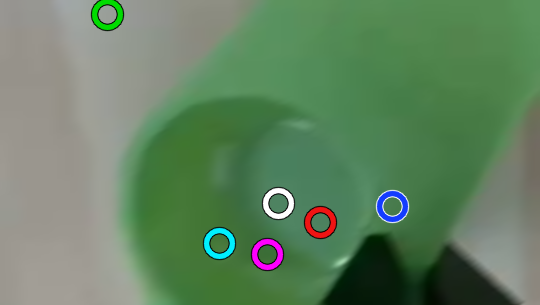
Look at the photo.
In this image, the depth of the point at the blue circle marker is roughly 110 mm.
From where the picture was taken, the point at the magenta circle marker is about 126 mm away.
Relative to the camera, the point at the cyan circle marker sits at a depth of 124 mm.
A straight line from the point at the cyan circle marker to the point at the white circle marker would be 14 mm long.
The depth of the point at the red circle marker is 122 mm.
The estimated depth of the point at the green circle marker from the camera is 126 mm.
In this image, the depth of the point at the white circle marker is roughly 124 mm.
